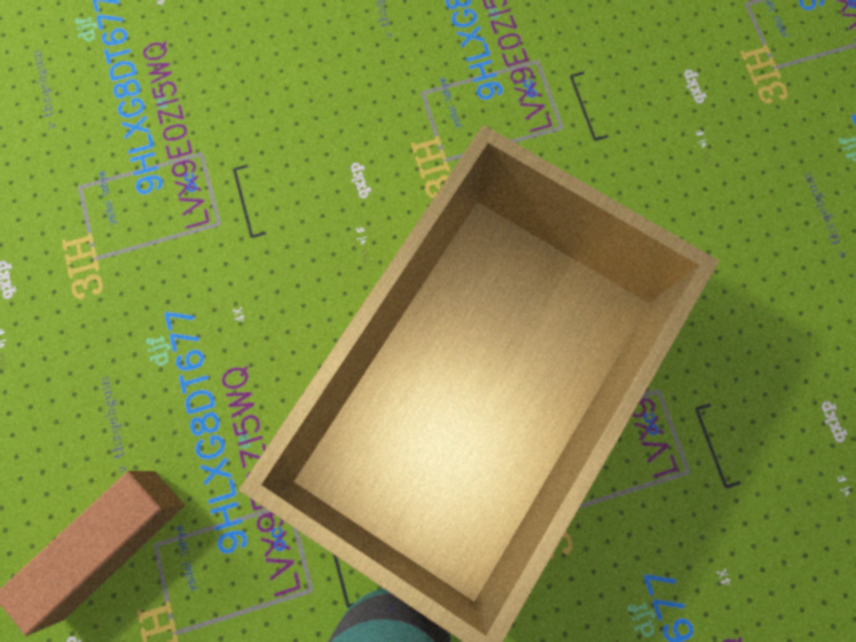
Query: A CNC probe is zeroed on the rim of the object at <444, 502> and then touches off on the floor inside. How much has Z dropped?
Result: 6.0 cm
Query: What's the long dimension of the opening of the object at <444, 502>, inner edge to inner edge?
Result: 14.8 cm
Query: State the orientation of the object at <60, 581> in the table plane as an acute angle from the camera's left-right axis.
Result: 44°
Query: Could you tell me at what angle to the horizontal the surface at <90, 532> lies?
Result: 0°
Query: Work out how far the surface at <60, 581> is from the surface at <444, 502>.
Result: 15.0 cm
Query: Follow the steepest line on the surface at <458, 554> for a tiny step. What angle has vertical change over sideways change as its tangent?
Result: 0°
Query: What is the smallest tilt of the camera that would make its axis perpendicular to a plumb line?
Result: 78°
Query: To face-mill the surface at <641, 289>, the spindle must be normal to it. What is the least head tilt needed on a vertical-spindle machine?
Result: 89°
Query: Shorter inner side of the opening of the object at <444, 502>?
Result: 8.9 cm
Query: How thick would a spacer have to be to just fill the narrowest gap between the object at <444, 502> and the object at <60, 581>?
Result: 4.0 cm
